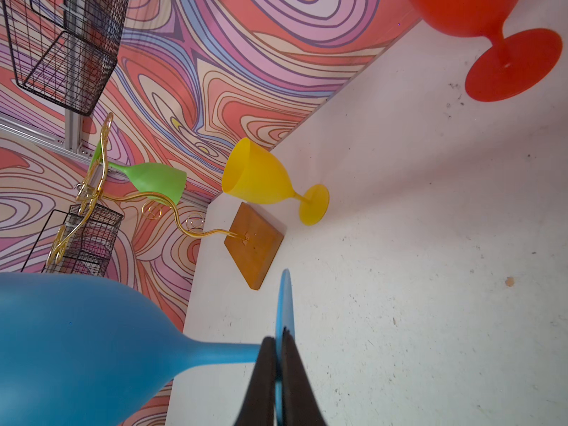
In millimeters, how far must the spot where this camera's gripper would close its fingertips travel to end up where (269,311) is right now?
372

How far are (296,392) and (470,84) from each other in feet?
1.205

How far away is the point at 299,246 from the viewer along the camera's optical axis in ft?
1.440

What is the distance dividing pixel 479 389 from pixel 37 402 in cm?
29.0

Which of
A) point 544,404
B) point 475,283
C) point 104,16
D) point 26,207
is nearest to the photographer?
point 544,404

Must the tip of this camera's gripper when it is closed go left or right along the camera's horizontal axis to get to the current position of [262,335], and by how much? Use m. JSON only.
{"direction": "left", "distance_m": 0.037}

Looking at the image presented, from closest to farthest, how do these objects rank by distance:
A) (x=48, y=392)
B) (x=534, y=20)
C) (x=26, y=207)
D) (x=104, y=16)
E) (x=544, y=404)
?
(x=48, y=392), (x=544, y=404), (x=534, y=20), (x=104, y=16), (x=26, y=207)

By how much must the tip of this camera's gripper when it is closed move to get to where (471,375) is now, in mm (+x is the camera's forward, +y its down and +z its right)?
(119, 81, 167)

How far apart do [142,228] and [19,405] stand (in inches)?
32.96

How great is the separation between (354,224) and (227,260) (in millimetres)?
404

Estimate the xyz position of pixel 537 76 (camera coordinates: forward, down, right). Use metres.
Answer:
(0.245, -0.126, 0.248)

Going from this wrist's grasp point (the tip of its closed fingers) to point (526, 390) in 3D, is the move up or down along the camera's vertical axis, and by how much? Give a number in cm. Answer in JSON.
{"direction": "down", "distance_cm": 7.5}

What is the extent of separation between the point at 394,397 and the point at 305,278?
0.187 metres

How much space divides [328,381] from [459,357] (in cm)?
15.7

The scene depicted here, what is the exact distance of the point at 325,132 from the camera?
486 millimetres

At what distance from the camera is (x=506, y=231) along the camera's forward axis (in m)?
0.226

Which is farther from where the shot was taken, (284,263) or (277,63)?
(277,63)

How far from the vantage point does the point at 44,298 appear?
8.8cm

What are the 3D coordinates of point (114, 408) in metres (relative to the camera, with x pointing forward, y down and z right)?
(0.089, 0.071, -0.066)

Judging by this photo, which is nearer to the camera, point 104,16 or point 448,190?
point 448,190

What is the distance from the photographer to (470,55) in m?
0.305

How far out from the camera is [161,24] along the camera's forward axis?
450mm

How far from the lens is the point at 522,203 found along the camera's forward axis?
0.735ft

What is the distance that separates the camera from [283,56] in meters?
0.485

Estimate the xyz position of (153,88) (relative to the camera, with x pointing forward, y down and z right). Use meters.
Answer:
(0.565, -0.283, -0.318)

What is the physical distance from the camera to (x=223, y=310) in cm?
58.1

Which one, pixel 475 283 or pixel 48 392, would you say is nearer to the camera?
pixel 48 392
